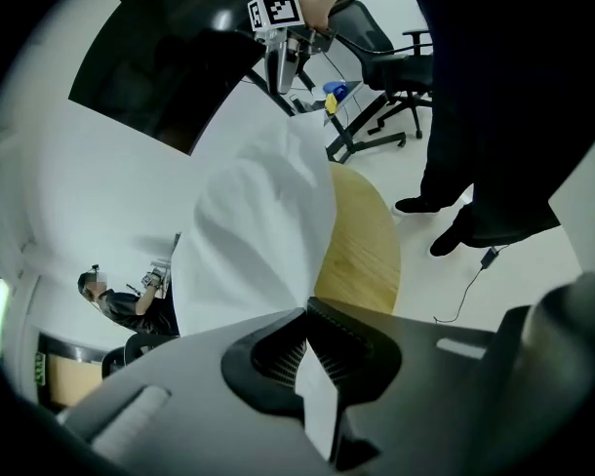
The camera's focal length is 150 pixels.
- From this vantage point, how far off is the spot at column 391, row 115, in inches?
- 33.1 in.
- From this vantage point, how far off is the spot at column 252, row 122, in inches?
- 32.9 in.
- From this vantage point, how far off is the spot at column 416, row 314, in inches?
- 24.3 in.
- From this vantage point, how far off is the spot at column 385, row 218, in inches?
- 9.0 in.
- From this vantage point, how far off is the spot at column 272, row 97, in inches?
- 22.7 in.
